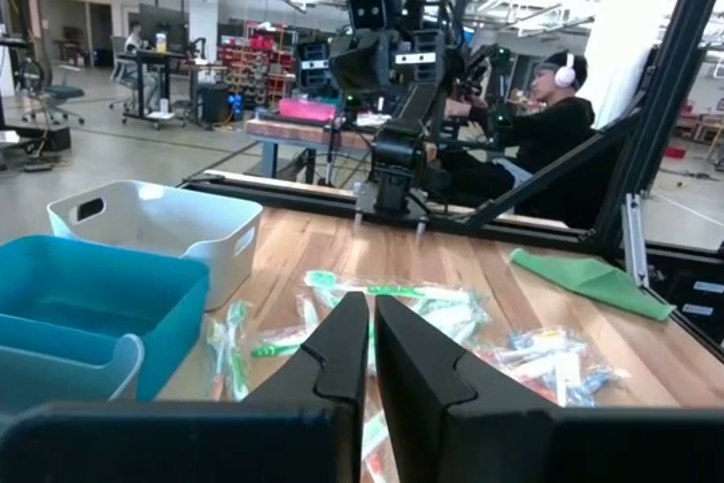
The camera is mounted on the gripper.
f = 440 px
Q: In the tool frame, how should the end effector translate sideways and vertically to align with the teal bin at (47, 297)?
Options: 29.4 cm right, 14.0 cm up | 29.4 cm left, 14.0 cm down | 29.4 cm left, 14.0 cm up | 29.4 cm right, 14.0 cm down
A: 29.4 cm left, 14.0 cm down
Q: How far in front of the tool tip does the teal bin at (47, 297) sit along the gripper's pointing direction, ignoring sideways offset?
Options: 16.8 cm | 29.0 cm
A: 29.0 cm
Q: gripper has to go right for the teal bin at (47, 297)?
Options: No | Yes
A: No
